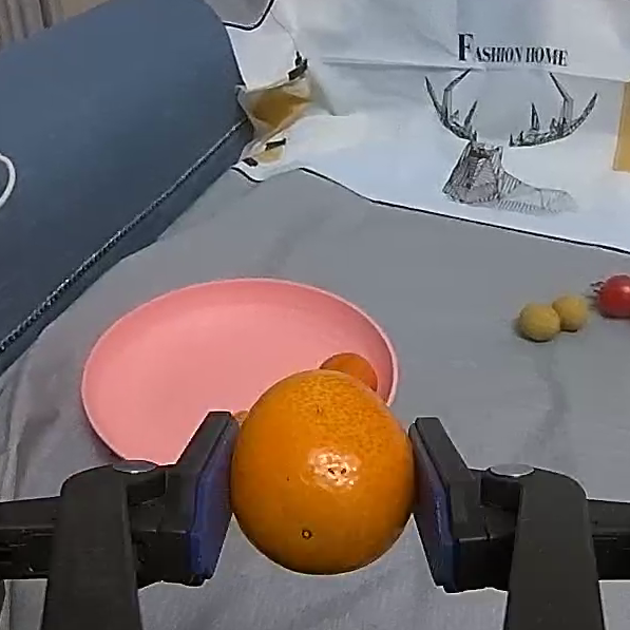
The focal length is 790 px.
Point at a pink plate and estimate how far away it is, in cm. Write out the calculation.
Pixel: (201, 349)
Endpoints: (82, 401), (373, 320)
Span in pixels = √((373 - 82)² + (401 - 320)²) = 302 px
Real span ≈ 19.7 cm
Distance = focal length · real span / span in pixels = 790 · 19.7 / 302 = 51.5 cm
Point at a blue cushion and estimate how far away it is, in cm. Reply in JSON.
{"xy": [118, 115], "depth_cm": 61.7}
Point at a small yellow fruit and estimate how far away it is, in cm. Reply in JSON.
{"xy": [540, 321], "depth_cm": 53.9}
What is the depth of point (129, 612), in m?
0.066
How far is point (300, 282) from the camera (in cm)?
60.8
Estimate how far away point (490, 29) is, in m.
0.776
